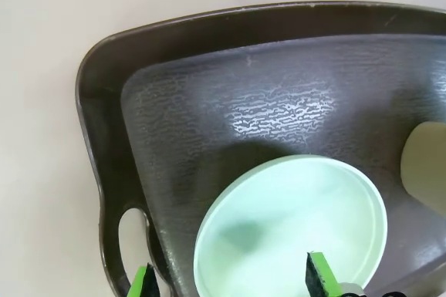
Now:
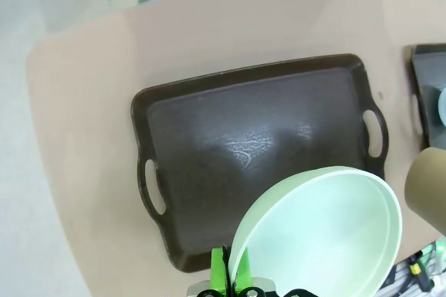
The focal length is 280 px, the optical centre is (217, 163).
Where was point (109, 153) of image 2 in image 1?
[79, 197]
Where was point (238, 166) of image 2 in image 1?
hidden
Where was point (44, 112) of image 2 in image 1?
out of view
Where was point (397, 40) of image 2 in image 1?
out of view
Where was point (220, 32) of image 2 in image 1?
out of view
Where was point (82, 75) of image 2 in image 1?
[18, 17]
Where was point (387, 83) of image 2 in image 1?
out of view
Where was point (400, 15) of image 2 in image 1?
out of view
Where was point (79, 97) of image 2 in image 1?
[8, 69]
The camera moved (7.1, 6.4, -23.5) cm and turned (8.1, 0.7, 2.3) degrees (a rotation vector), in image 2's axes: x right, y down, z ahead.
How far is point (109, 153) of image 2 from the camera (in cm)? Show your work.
In image 1: (79, 197)
Lens distortion: too large to triangulate
Depth by eye ≈ 39.6 cm
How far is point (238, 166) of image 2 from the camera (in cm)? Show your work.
In image 1: hidden, so can't triangulate
Depth by eye ≈ 43.9 cm
